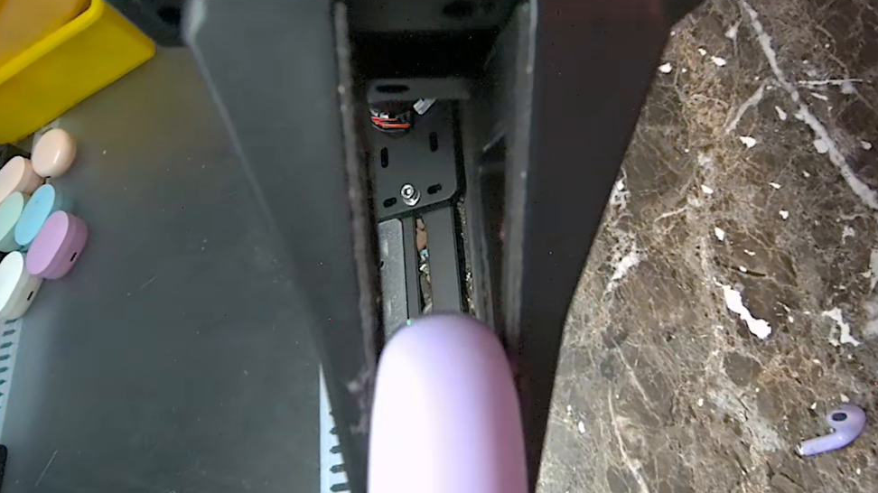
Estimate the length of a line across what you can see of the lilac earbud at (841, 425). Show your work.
Actual size ≈ 3.0 cm
Opposite edges: (812, 455), (859, 408)
Size in the image = √((859 - 812)² + (455 - 408)²) = 66 px
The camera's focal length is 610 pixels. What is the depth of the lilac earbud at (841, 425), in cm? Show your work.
Distance from the camera = focal length · actual size / size in the image = 610 · 3.0 / 66 = 27.7 cm
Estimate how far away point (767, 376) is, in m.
0.313
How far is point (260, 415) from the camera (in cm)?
43.1
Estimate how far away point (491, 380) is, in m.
0.082
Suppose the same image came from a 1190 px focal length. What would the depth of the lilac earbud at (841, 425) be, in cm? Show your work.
Distance from the camera = focal length · actual size / size in the image = 1190 · 3.0 / 66 = 54.1 cm
